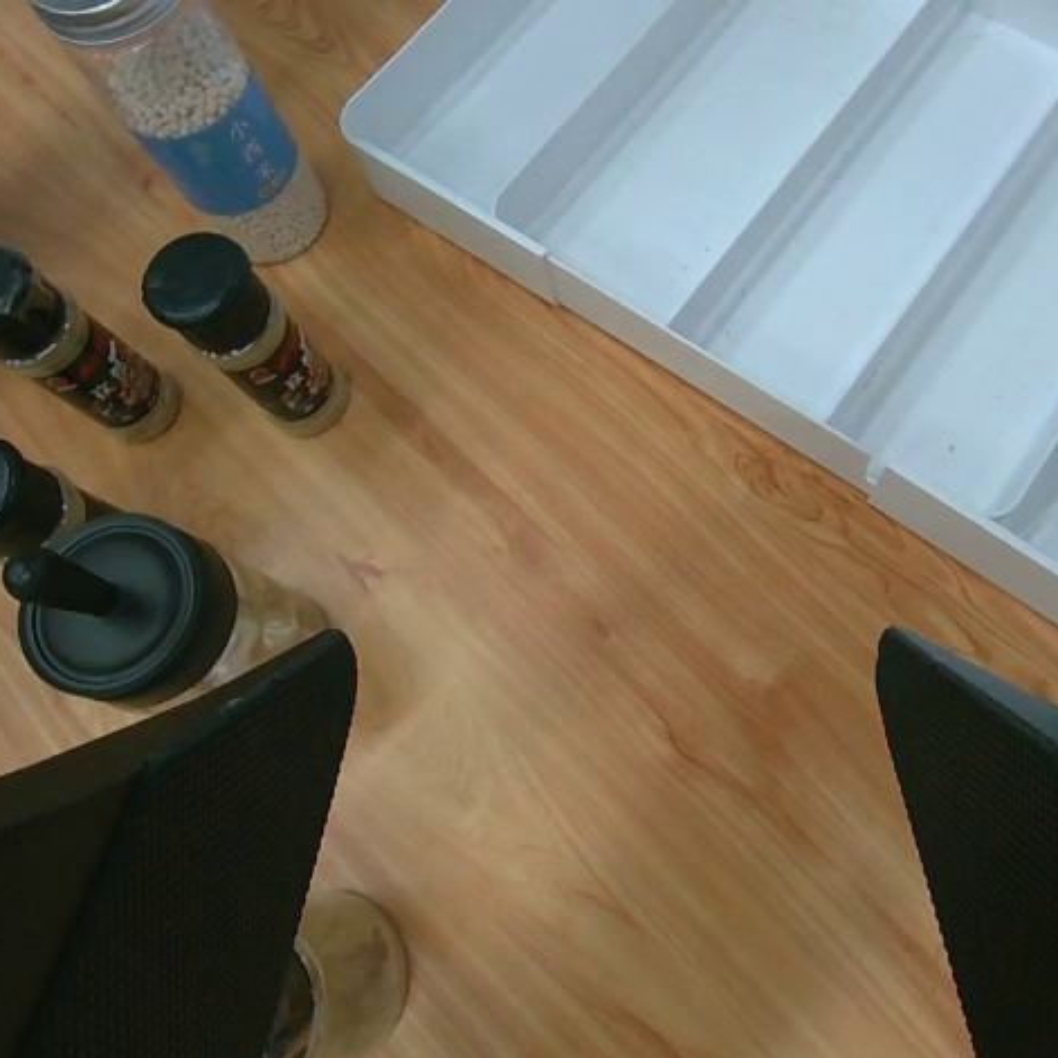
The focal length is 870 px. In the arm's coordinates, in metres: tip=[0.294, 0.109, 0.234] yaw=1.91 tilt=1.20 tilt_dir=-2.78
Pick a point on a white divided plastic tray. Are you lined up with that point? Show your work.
White divided plastic tray: at (906, 225)
Where the gripper would land, going straight down: (650, 761)
Error right in the image ≈ 0.126 m
Error up in the image ≈ 0.248 m
Image right, in the arm's axes = (cos(yaw), sin(yaw)) = (cos(1.91), sin(1.91)) = (-0.333, 0.943)
Image up, in the arm's axes = (-sin(yaw), cos(yaw)) = (-0.943, -0.333)
Move = error right × image right + error up × image up = 0.126 × (-0.333, 0.943) + 0.248 × (-0.943, -0.333) = (-0.276, 0.036) m
New position = tip + move = (0.294, 0.109) + (-0.276, 0.036) = (0.018, 0.145) m
Length of the move = √((-0.276)² + 0.036²) = 0.278 m
Lined up (within 0.02 m)? 0.278 ≥ 0.02, so no
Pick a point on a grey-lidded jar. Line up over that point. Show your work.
Grey-lidded jar: at (171, 68)
Where the gripper would land, going straight down: (650, 761)
Error right in the image ≈ -0.181 m
Error up in the image ≈ 0.251 m
Image right, in the arm's axes = (cos(yaw), sin(yaw)) = (cos(1.91), sin(1.91)) = (-0.333, 0.943)
Image up, in the arm's axes = (-sin(yaw), cos(yaw)) = (-0.943, -0.333)
Move = error right × image right + error up × image up = -0.181 × (-0.333, 0.943) + 0.251 × (-0.943, -0.333) = (-0.176, -0.254) m
New position = tip + move = (0.294, 0.109) + (-0.176, -0.254) = (0.118, -0.145) m
Length of the move = √((-0.176)² + (-0.254)²) = 0.309 m
Lined up to begin with (within 0.02 m)? 0.309 ≥ 0.02, so no
